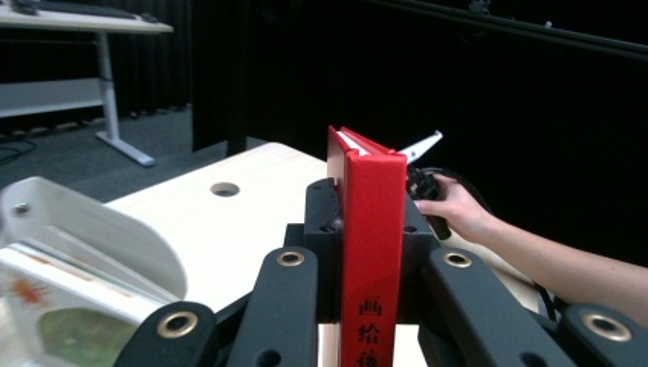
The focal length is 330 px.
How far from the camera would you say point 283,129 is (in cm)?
187.2

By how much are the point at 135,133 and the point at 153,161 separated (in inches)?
18.96

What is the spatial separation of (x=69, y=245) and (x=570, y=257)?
574 mm

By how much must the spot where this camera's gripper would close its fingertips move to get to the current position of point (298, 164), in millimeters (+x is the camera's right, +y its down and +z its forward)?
(-65, -50, 616)

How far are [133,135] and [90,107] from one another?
376 millimetres

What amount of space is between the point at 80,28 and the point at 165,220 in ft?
4.585

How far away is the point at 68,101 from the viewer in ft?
5.932

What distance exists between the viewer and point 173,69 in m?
2.565

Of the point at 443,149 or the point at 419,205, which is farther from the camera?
the point at 443,149

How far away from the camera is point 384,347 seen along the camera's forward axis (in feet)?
0.248

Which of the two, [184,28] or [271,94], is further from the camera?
[184,28]

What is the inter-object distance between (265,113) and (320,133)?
0.377 meters

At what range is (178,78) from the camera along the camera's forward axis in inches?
103.46

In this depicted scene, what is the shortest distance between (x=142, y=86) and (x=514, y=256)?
2.649 m

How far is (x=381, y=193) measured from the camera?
7.0cm

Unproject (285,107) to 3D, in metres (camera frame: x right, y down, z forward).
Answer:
(-0.213, -0.416, 1.816)

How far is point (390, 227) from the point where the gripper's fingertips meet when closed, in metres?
0.043

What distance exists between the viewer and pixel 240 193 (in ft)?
1.922

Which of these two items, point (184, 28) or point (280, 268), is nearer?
point (280, 268)

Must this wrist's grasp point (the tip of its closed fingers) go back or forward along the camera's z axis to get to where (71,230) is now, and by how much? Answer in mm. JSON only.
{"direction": "forward", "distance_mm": 133}

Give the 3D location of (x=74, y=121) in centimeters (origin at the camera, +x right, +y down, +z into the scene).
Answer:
(-164.6, -41.0, 216.7)

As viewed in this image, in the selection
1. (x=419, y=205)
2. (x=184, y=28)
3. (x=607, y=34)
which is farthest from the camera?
(x=184, y=28)

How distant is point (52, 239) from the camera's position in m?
0.251

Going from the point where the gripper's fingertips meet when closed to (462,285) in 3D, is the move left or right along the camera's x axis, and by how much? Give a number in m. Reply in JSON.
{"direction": "right", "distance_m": 0.017}

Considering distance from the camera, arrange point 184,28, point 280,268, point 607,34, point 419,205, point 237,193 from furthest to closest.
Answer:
1. point 184,28
2. point 607,34
3. point 237,193
4. point 419,205
5. point 280,268

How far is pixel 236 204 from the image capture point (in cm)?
55.6

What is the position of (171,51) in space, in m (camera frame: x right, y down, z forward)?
(-1.152, -1.005, 2.498)
